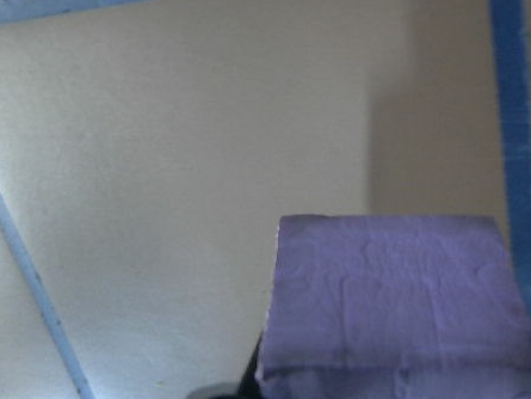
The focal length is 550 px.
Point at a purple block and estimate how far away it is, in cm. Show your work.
Location: (397, 326)
Edges: (267, 321), (530, 321)
Size in pixels = 530 - 267 = 263 px
Physical size ≈ 5.7 cm
Distance = focal length · physical size / size in pixels = 550 · 5.7 / 263 = 11.9 cm
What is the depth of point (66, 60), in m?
0.214
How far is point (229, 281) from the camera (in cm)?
24.1
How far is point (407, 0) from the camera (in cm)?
17.2
